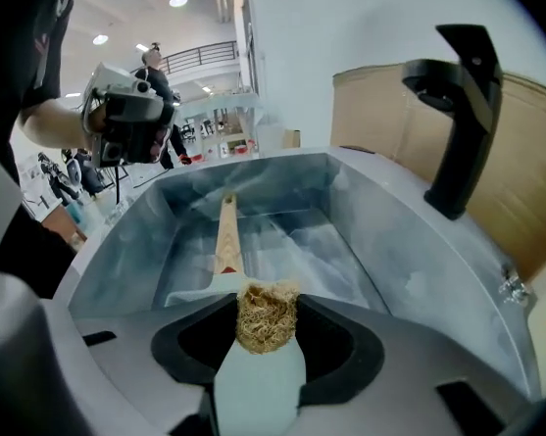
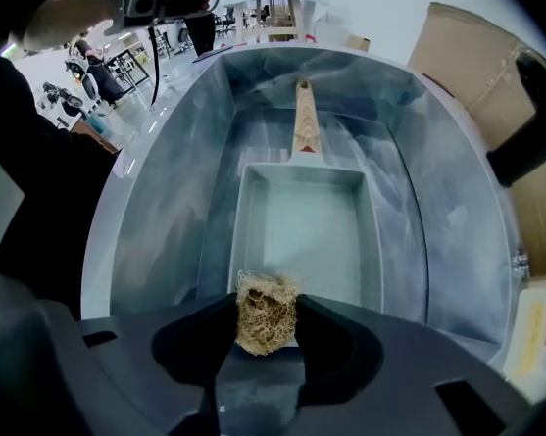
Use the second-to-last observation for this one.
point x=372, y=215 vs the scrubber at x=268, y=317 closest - The scrubber at x=268, y=317
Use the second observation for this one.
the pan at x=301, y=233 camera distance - 18.2 cm
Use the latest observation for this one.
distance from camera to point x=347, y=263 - 16.8 cm
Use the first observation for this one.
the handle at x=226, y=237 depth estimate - 20.1 cm
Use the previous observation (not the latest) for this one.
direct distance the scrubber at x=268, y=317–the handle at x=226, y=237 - 13.8 cm
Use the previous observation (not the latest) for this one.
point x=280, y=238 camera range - 27.4 cm
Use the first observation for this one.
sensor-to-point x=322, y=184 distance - 30.8 cm
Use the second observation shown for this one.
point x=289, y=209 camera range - 19.2 cm
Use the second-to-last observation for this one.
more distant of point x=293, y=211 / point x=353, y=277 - Point x=293, y=211
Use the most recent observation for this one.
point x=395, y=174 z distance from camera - 21.5 cm
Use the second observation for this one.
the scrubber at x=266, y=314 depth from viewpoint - 8.6 cm
